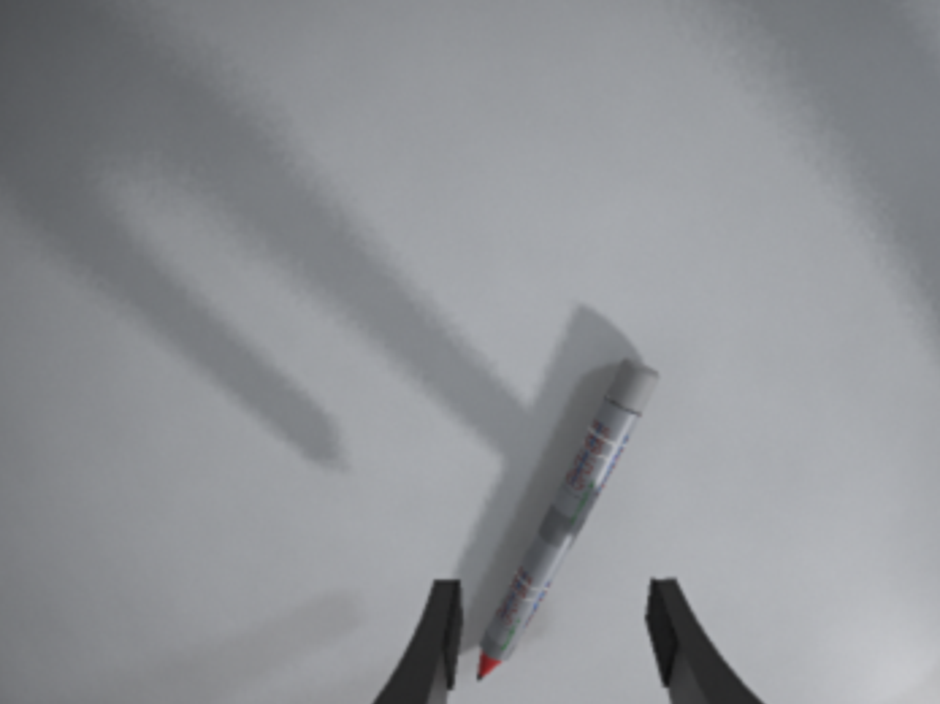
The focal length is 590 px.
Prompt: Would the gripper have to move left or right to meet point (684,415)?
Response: Right

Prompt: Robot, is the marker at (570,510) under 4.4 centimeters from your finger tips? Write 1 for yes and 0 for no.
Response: 1

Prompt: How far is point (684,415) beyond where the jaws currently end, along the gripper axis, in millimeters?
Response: 29 millimeters

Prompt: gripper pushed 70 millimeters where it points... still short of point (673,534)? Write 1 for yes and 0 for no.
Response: 0

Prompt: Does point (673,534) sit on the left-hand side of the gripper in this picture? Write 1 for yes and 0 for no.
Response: 0

